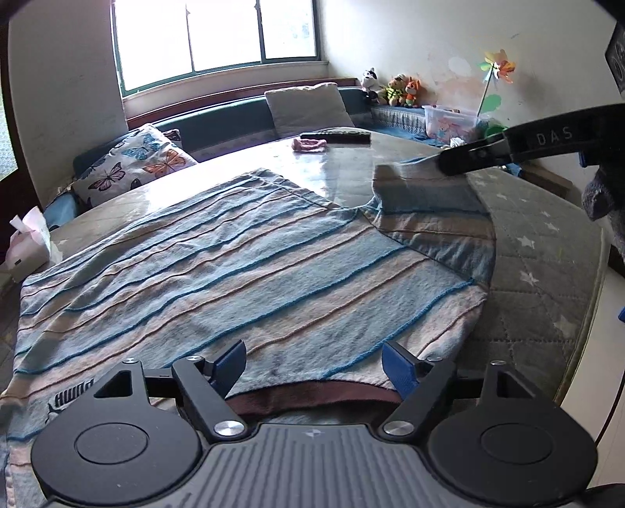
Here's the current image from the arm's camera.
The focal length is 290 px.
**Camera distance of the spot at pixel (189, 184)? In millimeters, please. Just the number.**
465

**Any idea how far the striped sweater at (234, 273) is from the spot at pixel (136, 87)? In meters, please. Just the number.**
2.615

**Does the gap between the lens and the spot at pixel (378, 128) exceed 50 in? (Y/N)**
Y

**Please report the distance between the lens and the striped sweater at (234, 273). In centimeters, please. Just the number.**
24.9

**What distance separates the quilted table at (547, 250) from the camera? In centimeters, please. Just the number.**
25.0

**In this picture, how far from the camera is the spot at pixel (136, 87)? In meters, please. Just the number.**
1.745

